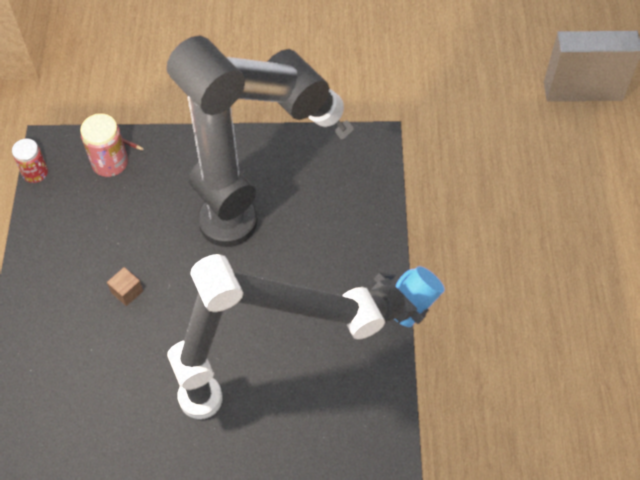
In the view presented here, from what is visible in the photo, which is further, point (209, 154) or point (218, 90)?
point (209, 154)

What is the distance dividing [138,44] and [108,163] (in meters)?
1.62

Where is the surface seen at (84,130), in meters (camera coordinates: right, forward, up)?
(-0.549, 2.321, 0.255)

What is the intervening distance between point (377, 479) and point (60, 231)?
3.093ft

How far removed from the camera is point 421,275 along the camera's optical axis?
212.1cm

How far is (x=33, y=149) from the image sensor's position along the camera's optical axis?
2345mm

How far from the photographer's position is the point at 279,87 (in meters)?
2.03

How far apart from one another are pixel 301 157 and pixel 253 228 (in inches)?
9.64

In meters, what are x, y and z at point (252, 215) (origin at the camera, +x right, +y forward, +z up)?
(-0.157, 2.324, 0.057)

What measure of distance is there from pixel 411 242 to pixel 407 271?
47.46 inches

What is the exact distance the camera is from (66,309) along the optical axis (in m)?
2.24

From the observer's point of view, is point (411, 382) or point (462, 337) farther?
point (462, 337)

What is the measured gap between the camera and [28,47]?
3655mm

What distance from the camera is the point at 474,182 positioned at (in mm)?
3527

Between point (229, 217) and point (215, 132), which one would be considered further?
point (229, 217)

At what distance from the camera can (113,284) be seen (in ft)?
7.26

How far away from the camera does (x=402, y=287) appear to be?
214.0 cm
